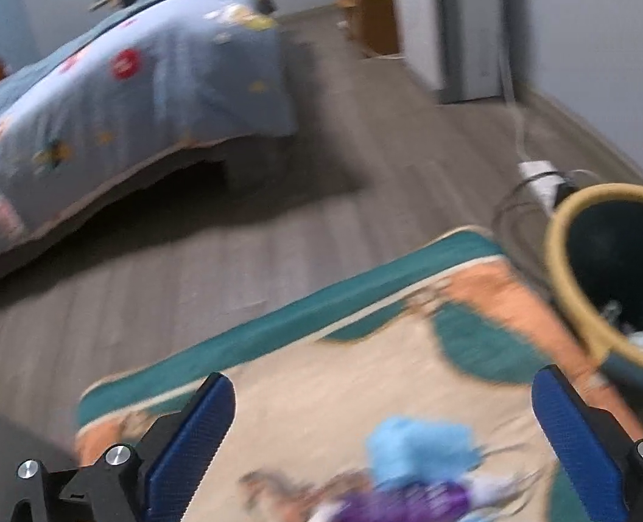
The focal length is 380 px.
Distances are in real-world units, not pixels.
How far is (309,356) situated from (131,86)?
0.762m

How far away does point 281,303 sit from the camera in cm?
70.5

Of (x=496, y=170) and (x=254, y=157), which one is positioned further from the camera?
(x=254, y=157)

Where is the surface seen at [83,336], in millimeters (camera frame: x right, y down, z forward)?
(-607, 179, 789)

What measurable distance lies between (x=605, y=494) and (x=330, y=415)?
0.874 ft

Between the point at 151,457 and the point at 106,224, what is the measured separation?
4.047 feet

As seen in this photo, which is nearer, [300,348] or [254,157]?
[300,348]

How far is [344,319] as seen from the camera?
0.346m

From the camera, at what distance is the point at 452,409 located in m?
0.270

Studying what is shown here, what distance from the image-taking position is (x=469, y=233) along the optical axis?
1.259 ft

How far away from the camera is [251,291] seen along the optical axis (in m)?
0.744

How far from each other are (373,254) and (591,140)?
2.148 ft

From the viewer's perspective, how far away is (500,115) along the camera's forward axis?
38.90 inches

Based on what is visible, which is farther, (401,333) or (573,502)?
(401,333)

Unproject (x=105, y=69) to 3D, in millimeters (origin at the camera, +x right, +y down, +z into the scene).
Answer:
(-536, -448, 699)

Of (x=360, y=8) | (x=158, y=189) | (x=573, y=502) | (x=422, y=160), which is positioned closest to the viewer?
(x=573, y=502)

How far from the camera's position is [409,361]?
308 mm

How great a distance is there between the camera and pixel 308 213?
86.3 centimetres

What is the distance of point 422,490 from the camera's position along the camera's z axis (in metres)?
0.212

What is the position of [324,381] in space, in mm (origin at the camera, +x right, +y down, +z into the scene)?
(0, 105, 319)

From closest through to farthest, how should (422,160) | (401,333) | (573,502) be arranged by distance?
(573,502) < (401,333) < (422,160)

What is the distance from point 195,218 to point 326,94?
2.386ft

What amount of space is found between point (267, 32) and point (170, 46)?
0.730 ft
